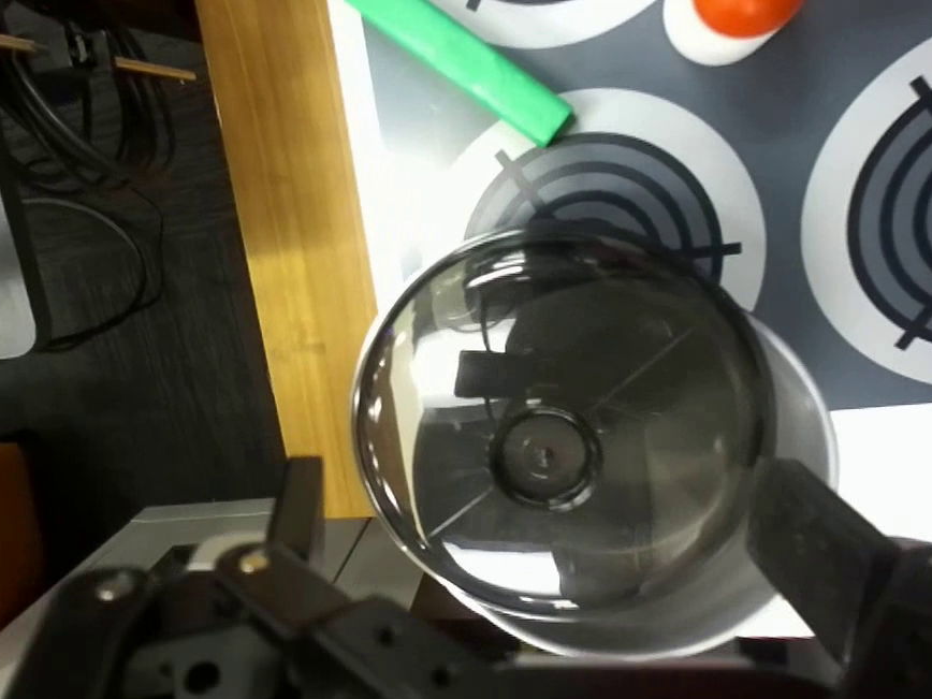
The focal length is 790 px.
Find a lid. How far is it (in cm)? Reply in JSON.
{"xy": [564, 395], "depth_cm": 20.7}
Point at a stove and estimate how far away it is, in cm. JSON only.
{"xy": [850, 168], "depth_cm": 24.9}
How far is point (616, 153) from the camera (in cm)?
26.3
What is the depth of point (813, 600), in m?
0.139
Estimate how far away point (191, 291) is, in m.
1.244
